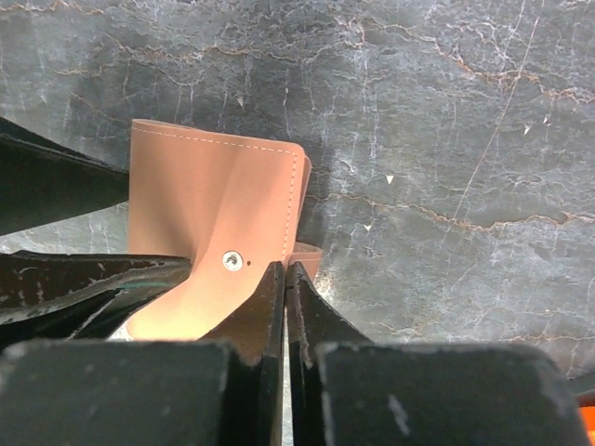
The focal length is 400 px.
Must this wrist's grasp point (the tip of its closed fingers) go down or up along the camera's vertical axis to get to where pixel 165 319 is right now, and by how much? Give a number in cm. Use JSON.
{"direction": "down", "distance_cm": 2.6}

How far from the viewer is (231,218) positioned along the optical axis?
16.1 centimetres

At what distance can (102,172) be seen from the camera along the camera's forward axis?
0.163 m

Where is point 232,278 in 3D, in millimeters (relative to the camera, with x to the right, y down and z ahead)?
(-27, 23, 168)

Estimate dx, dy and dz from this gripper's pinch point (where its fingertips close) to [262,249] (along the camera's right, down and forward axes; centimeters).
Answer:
(-1.0, -0.7, 1.3)

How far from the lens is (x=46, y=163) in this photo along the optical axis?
143 mm

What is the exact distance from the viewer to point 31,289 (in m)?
0.096

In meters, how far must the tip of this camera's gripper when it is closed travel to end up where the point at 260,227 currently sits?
0.022

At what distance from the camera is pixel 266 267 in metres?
0.164

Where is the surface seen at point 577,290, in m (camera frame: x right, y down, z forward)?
(0.126, 0.030, 0.181)

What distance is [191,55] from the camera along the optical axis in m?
0.168

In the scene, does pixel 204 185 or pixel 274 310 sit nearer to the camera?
pixel 274 310

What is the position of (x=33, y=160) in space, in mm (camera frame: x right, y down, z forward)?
(-92, -22, 138)

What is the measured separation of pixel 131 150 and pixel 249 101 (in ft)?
0.175

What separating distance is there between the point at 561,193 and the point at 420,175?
0.192ft

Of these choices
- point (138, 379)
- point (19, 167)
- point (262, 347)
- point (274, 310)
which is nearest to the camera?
point (138, 379)

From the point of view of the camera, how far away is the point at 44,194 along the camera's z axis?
15.2 cm

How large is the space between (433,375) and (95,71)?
0.626ft

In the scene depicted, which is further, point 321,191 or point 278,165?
point 321,191

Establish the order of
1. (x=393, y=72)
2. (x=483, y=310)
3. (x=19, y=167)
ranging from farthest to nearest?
(x=483, y=310), (x=393, y=72), (x=19, y=167)

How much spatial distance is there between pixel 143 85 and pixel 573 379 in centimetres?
24.3

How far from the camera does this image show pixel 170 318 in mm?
180

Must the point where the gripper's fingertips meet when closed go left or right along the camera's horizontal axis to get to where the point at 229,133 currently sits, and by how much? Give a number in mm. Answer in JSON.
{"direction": "left", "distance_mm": 26}

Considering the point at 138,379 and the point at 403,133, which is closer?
the point at 138,379

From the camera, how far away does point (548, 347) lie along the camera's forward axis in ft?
0.628

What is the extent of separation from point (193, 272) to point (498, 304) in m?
0.140

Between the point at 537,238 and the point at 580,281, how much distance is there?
0.095ft
